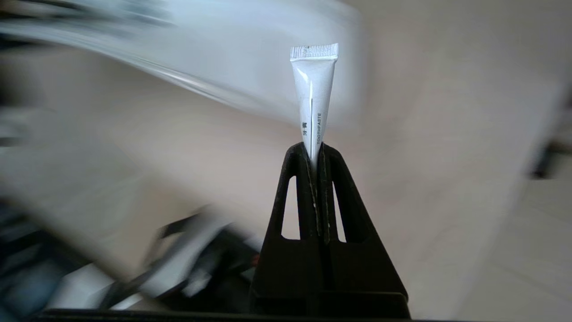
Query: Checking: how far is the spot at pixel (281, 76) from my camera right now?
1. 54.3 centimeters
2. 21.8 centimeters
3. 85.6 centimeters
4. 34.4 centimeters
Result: 2
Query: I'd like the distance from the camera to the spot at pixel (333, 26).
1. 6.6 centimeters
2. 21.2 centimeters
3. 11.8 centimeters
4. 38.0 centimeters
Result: 2
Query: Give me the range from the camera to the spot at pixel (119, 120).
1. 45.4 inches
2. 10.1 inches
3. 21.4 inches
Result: 2
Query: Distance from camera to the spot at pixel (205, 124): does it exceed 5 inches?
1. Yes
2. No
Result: 1
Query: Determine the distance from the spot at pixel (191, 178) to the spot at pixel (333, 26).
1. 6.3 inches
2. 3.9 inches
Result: 1
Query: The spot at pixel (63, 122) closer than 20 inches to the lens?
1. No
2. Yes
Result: 2
